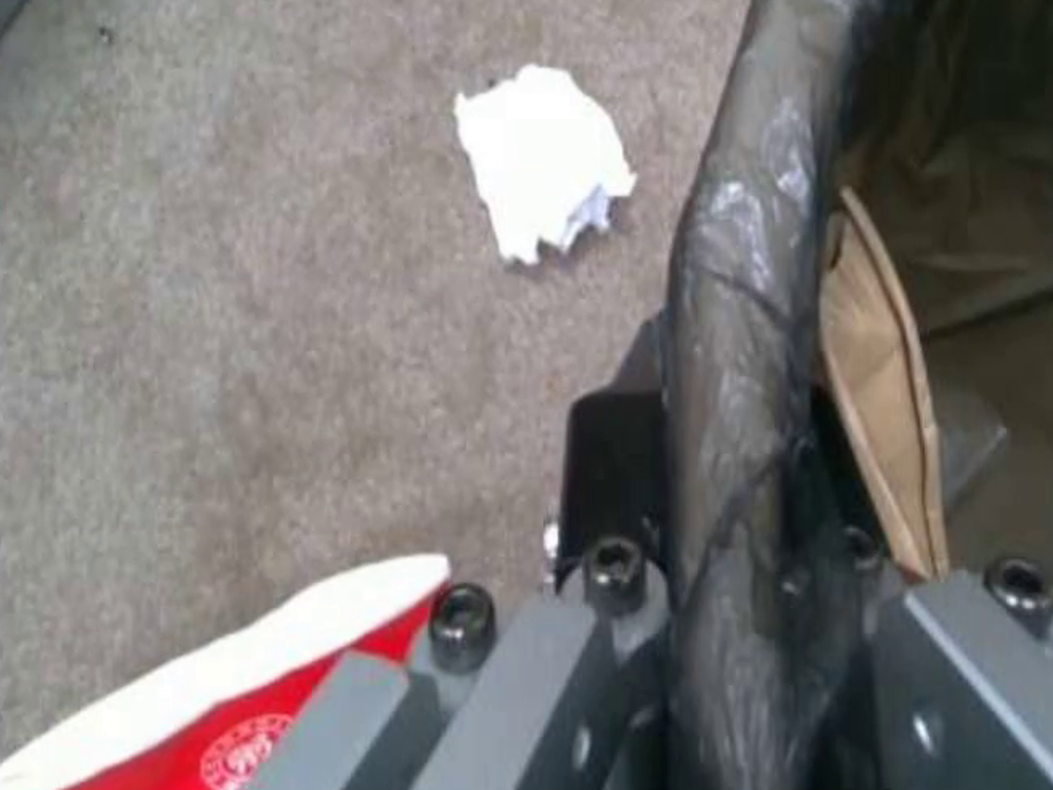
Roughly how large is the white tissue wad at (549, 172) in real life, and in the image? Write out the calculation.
Actual span ~ 10.6 cm
Edges: (511, 79), (576, 236)
Span in the image = sqrt((576 - 511)**2 + (236 - 79)**2) = 170 px
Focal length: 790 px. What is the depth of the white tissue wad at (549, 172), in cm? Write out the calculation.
Depth = focal length * actual span / span in the image = 790 * 10.6 / 170 = 49.3 cm
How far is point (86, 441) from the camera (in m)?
0.411
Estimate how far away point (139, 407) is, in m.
0.422
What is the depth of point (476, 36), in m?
0.539
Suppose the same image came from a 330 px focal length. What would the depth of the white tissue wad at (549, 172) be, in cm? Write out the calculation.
Depth = focal length * actual span / span in the image = 330 * 10.6 / 170 = 20.6 cm
